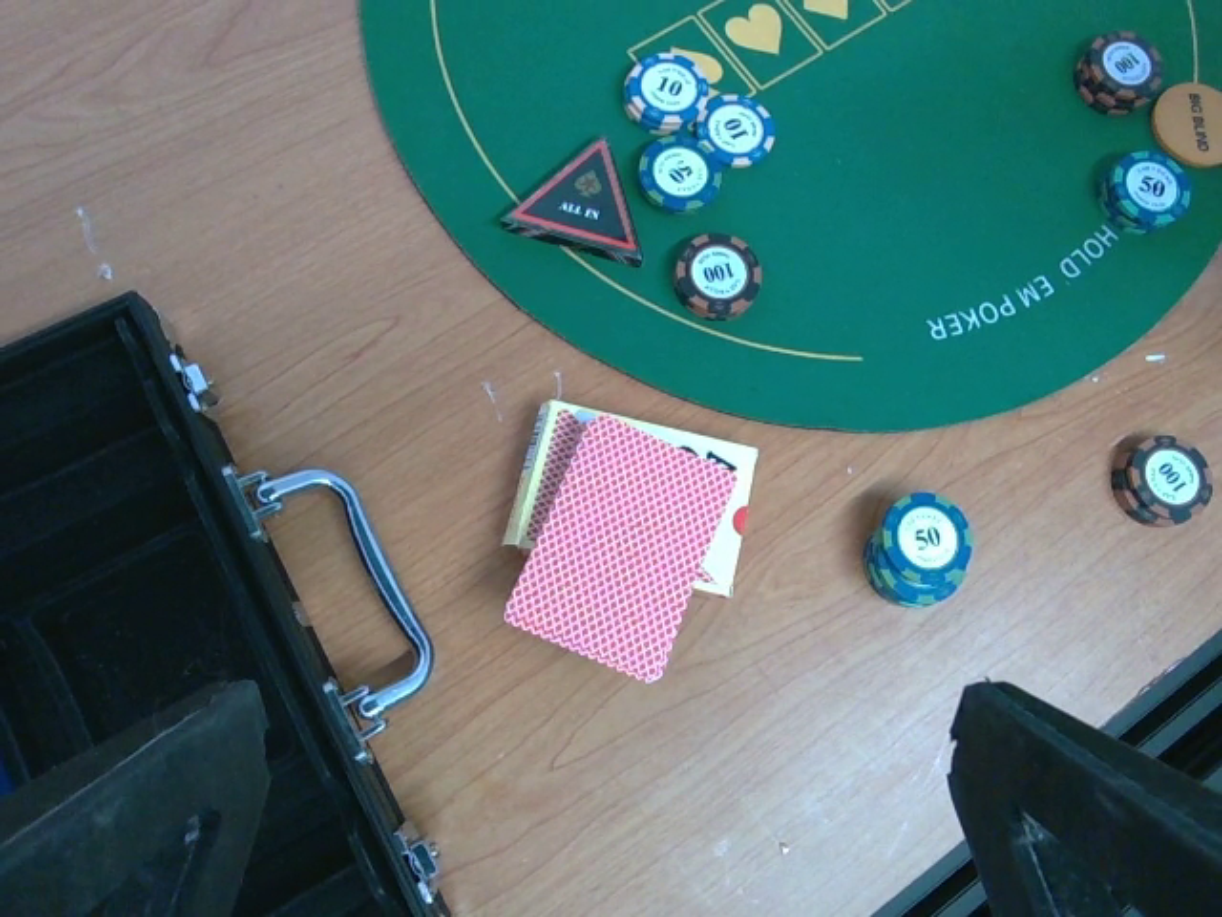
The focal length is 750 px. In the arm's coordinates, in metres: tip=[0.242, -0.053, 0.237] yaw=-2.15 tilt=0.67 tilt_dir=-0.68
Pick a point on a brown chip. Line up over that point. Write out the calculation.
Brown chip: pixel (716, 274)
Spot straight below the gripper: (567, 665)
Error right in the picture: about 0.067 m
Error up in the picture: about 0.175 m
Picture right, in the arm's axes = (cos(yaw), sin(yaw)) = (cos(-2.15), sin(-2.15)) = (-0.547, -0.837)
Picture up, in the arm's axes = (-sin(yaw), cos(yaw)) = (0.837, -0.547)
Move = error right * picture right + error up * picture up = 0.067 * (-0.547, -0.837) + 0.175 * (0.837, -0.547) = (0.110, -0.152) m
New position = tip + move = (0.242, -0.053) + (0.110, -0.152) = (0.352, -0.205) m
Distance to move = sqrt(0.110^2 + (-0.152)^2) = 0.188 m
Lined up before moving (within 0.02 m)? 0.188 >= 0.02, so no
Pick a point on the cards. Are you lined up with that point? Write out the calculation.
Cards: pixel (621, 545)
Spot straight below the gripper: (567, 665)
Error right in the picture: about 0.020 m
Error up in the picture: about 0.046 m
Picture right, in the arm's axes = (cos(yaw), sin(yaw)) = (cos(-2.15), sin(-2.15)) = (-0.547, -0.837)
Picture up, in the arm's axes = (-sin(yaw), cos(yaw)) = (0.837, -0.547)
Move = error right * picture right + error up * picture up = 0.020 * (-0.547, -0.837) + 0.046 * (0.837, -0.547) = (0.028, -0.042) m
New position = tip + move = (0.242, -0.053) + (0.028, -0.042) = (0.270, -0.095) m
Distance to move = sqrt(0.028^2 + (-0.042)^2) = 0.050 m
Lined up (within 0.02 m)? 0.050 >= 0.02, so no
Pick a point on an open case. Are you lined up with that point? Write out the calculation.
Open case: pixel (115, 574)
Spot straight below the gripper: (567, 665)
Error right in the picture: about -0.182 m
Error up in the picture: about 0.035 m
Picture right, in the arm's axes = (cos(yaw), sin(yaw)) = (cos(-2.15), sin(-2.15)) = (-0.547, -0.837)
Picture up, in the arm's axes = (-sin(yaw), cos(yaw)) = (0.837, -0.547)
Move = error right * picture right + error up * picture up = -0.182 * (-0.547, -0.837) + 0.035 * (0.837, -0.547) = (0.129, 0.133) m
New position = tip + move = (0.242, -0.053) + (0.129, 0.133) = (0.371, 0.080) m
Distance to move = sqrt(0.129^2 + 0.133^2) = 0.185 m
Lined up (within 0.02 m)? 0.185 >= 0.02, so no
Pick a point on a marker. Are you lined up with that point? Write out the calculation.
Marker: pixel (579, 197)
Spot straight below the gripper: (567, 665)
Error right in the picture: about 0.003 m
Error up in the picture: about 0.211 m
Picture right, in the arm's axes = (cos(yaw), sin(yaw)) = (cos(-2.15), sin(-2.15)) = (-0.547, -0.837)
Picture up, in the arm's axes = (-sin(yaw), cos(yaw)) = (0.837, -0.547)
Move = error right * picture right + error up * picture up = 0.003 * (-0.547, -0.837) + 0.211 * (0.837, -0.547) = (0.175, -0.118) m
New position = tip + move = (0.242, -0.053) + (0.175, -0.118) = (0.417, -0.171) m
Distance to move = sqrt(0.175^2 + (-0.118)^2) = 0.211 m
Lined up (within 0.02 m)? 0.211 >= 0.02, so no
